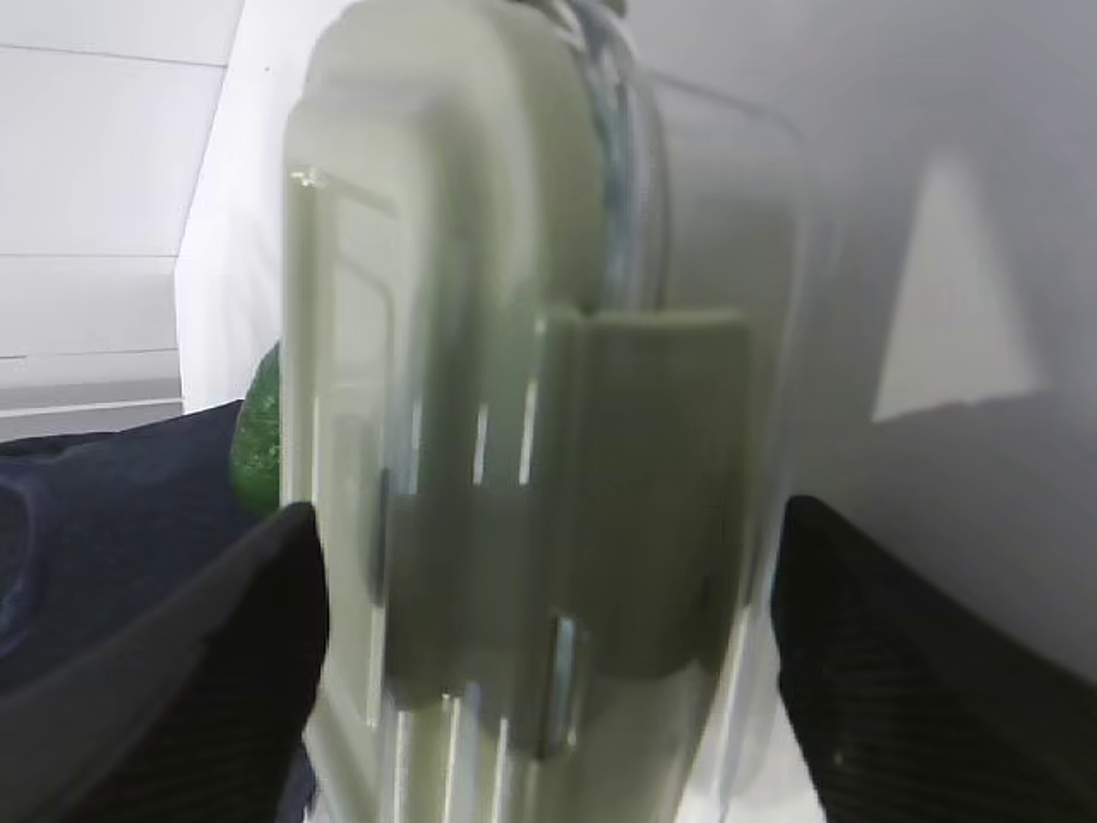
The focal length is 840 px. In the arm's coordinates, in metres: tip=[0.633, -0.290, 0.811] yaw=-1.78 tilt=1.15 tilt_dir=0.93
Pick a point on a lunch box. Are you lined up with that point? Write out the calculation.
Lunch box: pixel (516, 431)
Spot straight below the gripper: (729, 531)
Gap right in the image ≈ 0.025 m (measured in the arm's xy plane; from this camera angle, the point appears left of the landing spot)
Gap up in the image ≈ 0.022 m
Image right, in the arm's axes = (cos(yaw), sin(yaw)) = (cos(-1.78), sin(-1.78)) = (-0.208, -0.978)
Image up, in the arm's axes = (-sin(yaw), cos(yaw)) = (0.978, -0.208)
Move = gap right × image right + gap up × image up = 0.025 × (-0.208, -0.978) + 0.022 × (0.978, -0.208) = (0.016, -0.029) m
Goal = tip + move = (0.633, -0.290) + (0.016, -0.029) = (0.649, -0.319) m
Length of the move = √(0.016² + (-0.029)²) = 0.033 m
Lined up (within 0.02 m)? 0.033 ≥ 0.02, so no
